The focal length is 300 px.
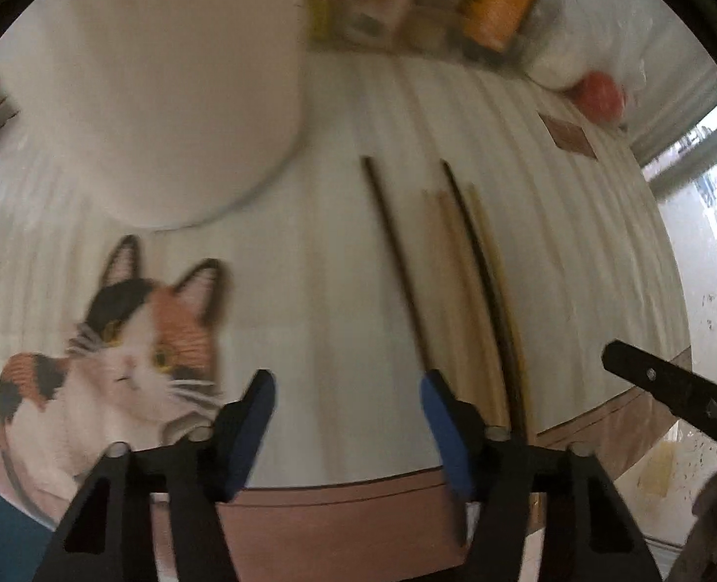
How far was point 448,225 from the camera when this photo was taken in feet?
0.582

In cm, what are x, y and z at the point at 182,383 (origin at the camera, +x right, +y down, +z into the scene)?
(-9.4, 5.0, 13.6)

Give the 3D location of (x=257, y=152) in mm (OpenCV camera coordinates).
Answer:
(-54, -75, 144)

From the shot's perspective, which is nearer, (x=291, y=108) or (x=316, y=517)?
(x=316, y=517)

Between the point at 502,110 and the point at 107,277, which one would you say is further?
the point at 502,110

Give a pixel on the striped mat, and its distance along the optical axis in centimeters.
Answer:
[463,276], 17.0 centimeters

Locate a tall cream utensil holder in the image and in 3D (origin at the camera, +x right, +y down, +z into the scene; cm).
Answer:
(157, 104), at (-7.6, -7.3, 8.0)

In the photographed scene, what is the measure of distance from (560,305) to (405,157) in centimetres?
14.7

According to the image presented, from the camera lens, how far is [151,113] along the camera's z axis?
0.082m

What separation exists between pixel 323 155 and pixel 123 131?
125 mm

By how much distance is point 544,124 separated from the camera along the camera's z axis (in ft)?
0.743

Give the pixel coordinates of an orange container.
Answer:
[502, 5]

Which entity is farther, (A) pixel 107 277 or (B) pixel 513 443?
(A) pixel 107 277

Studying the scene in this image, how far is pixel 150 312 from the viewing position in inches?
5.63

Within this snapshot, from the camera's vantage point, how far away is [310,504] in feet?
0.423

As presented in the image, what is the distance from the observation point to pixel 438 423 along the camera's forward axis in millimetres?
88

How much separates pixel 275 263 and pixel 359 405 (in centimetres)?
8.7

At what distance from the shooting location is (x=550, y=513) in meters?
0.051

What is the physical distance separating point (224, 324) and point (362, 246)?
0.283ft

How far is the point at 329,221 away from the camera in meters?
0.169
